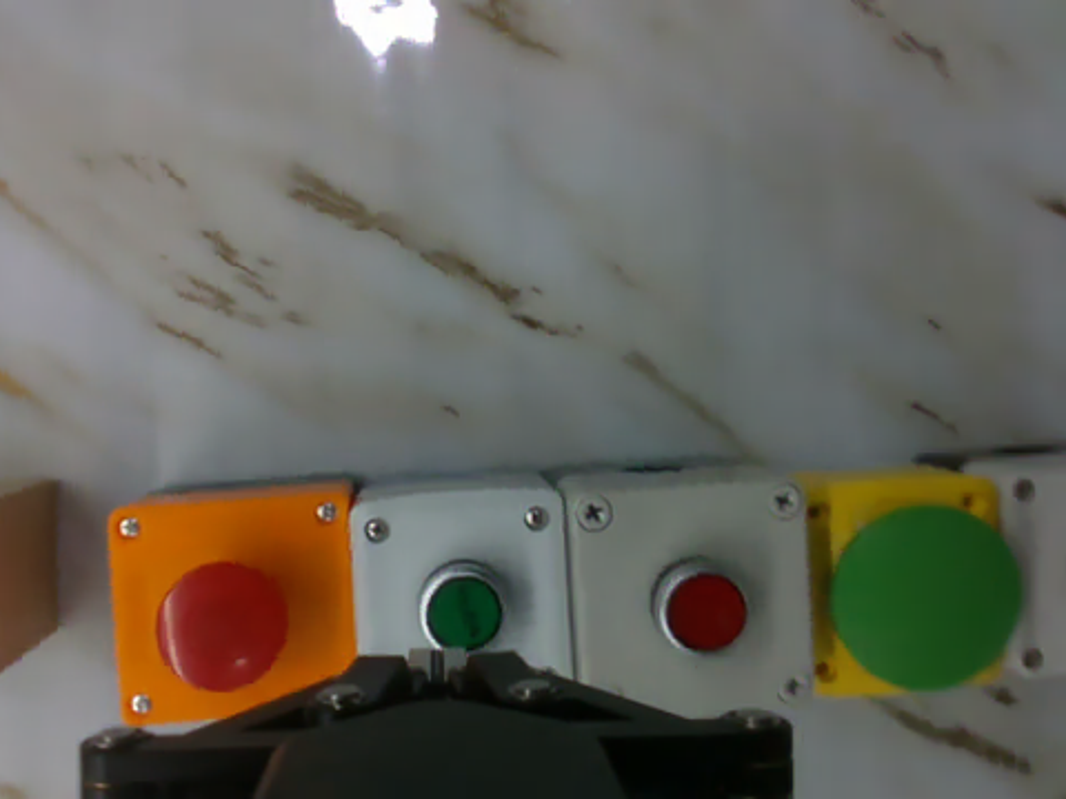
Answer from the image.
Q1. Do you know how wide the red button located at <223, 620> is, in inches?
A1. Roughly 1.6 inches

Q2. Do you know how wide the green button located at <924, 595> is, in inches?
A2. Roughly 2.5 inches

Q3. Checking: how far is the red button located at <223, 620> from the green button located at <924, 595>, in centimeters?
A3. Roughly 22.3 centimeters

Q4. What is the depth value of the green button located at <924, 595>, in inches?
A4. Roughly 12.7 inches

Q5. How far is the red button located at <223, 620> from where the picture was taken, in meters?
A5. Roughly 0.315 meters

